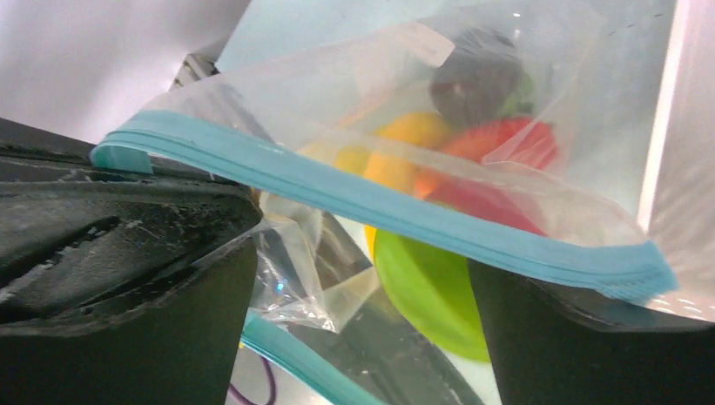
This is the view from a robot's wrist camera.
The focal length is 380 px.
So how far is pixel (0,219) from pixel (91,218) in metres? 0.017 metres
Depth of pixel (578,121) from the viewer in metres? 0.271 metres
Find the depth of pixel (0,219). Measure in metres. 0.084 metres
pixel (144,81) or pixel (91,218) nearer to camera Pixel (91,218)
